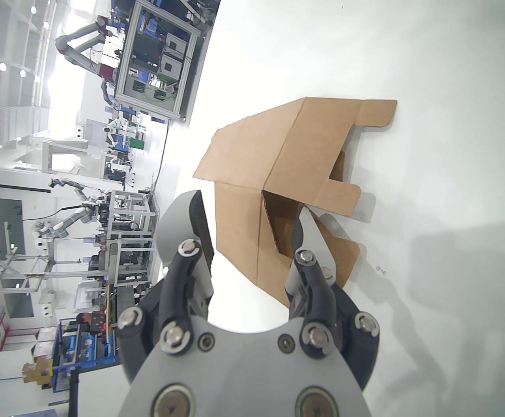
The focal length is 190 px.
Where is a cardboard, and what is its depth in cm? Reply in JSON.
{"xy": [276, 160], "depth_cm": 14.1}
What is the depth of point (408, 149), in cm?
10.3
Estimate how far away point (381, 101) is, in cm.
11.4
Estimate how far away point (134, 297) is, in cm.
374.6
